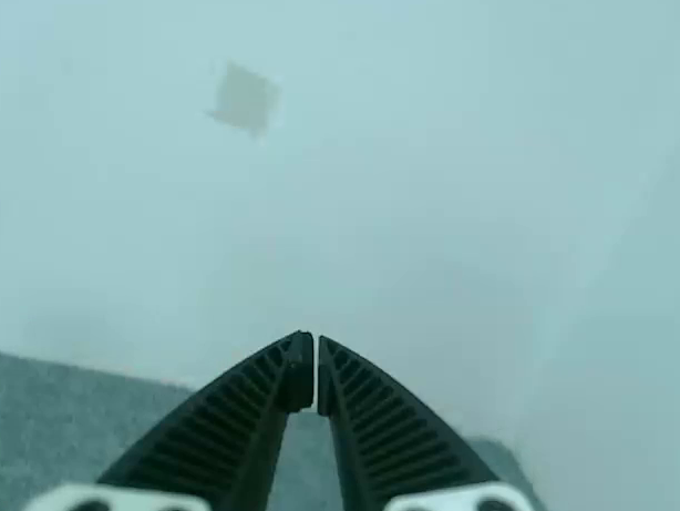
How far off is the point at <586, 327> from whoever took this picture (millimetres)? Roughly is fine. Use a full sentence. The camera is separated from the point at <586, 327> by 699 millimetres.
I want to know how far the point at <626, 217> is from the point at <346, 222>. Answer in millimetres. Roughly is fine. Use a full sentence. The vector from the point at <626, 217> to the point at <346, 222> has a length of 384 millimetres.
Measure how far the point at <586, 327> and the point at <487, 286> are from each other. Answer in millimetres. Roughly is fine. Use a full sentence. The distance of the point at <586, 327> from the point at <487, 286> is about 154 millimetres.
What's the distance from my viewpoint to the point at <301, 214> (millimetres)? Roughly is fine. Use a full sentence. Seen from the camera, the point at <301, 214> lies at a depth of 593 millimetres.
distance camera the point at <487, 286>
Answer in millimetres. Roughly is fine. Use a full sentence. The depth at the point at <487, 286> is 687 millimetres.
what depth is the point at <440, 282> at
Answer in millimetres. Roughly is fine. Use a full sentence. The point at <440, 282> appears at a camera distance of 669 millimetres.
What distance separates the point at <346, 222> from the camera (millimetres)? Roughly is fine. Use a full sentence. In this image, the depth of the point at <346, 222> is roughly 608 millimetres.
